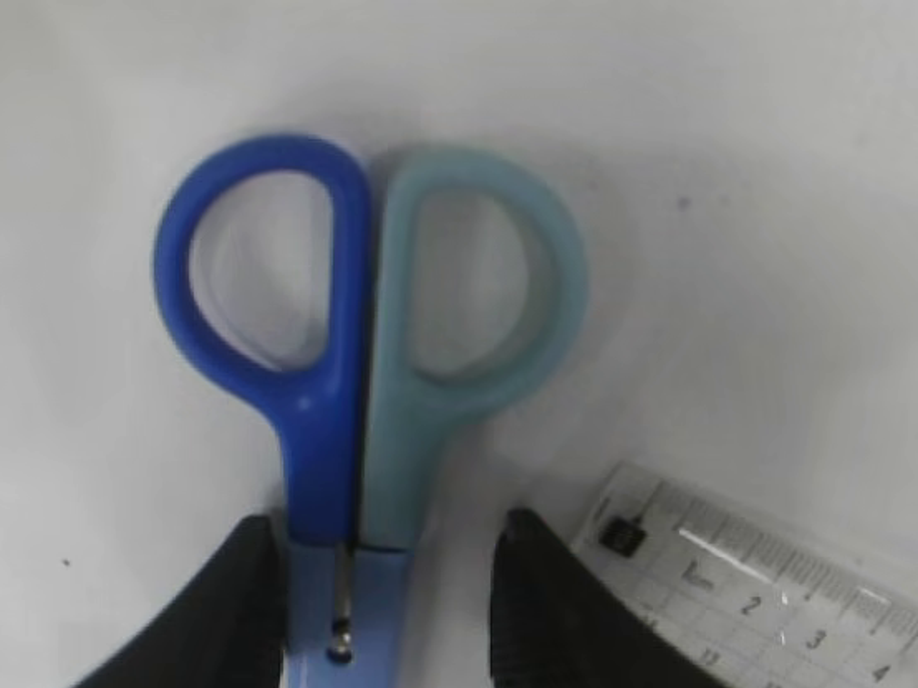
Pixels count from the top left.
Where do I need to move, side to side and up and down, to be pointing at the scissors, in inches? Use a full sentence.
The planar move that aligns the end effector with the scissors is 0.1 inches left and 0.8 inches up.
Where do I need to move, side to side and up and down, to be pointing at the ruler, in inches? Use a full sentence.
The planar move that aligns the end effector with the ruler is 2.4 inches right and 0.4 inches down.
